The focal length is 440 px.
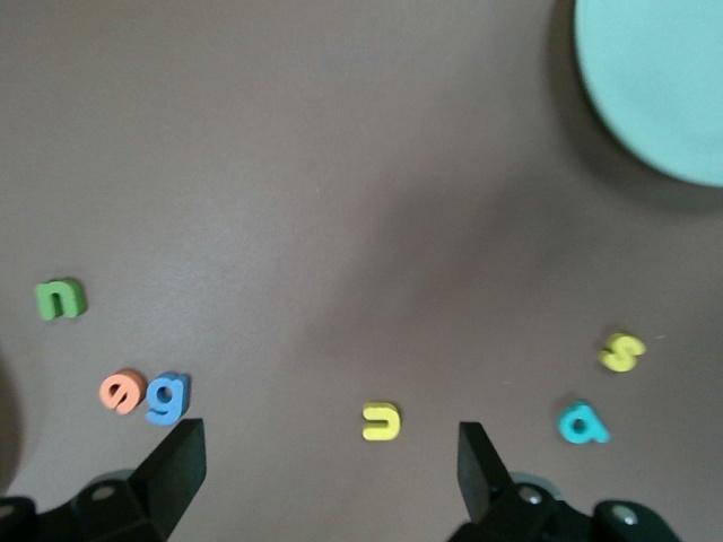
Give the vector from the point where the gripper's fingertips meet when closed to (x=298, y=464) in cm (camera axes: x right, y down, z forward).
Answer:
(-3.4, 7.3, 13.6)

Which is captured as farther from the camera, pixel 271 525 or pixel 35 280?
pixel 271 525

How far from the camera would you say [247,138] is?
0.891 feet

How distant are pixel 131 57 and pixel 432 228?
213 millimetres

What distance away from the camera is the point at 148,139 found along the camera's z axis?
0.888 feet

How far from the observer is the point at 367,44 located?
0.870ft

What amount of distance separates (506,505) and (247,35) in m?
0.28

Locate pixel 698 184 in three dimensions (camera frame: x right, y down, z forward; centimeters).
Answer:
(21.4, -5.7, 27.7)

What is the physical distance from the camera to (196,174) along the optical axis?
0.27 meters

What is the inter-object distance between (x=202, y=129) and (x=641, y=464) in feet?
1.22

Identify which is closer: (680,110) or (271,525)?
(680,110)

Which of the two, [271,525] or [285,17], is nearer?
[285,17]

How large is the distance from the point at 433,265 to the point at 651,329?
154 millimetres

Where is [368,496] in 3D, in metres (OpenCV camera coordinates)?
(0.003, 0.156, 0.304)

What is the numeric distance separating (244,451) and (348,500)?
3.17 inches

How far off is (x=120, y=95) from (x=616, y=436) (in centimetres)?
39.6

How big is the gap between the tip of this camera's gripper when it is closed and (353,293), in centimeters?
13.0

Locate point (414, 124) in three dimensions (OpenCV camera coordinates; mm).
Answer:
(31, -92, 272)

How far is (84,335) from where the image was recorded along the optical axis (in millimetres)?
286

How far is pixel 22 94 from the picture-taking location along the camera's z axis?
26.6cm

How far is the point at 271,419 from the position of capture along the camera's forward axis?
0.970 feet

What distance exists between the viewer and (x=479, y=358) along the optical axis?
11.51 inches

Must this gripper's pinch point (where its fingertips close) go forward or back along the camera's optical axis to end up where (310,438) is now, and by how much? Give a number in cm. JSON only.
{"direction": "forward", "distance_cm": 13.4}

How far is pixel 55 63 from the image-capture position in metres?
0.26

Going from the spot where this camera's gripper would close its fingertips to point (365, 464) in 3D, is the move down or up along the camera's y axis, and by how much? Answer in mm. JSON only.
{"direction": "down", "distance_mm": 73}
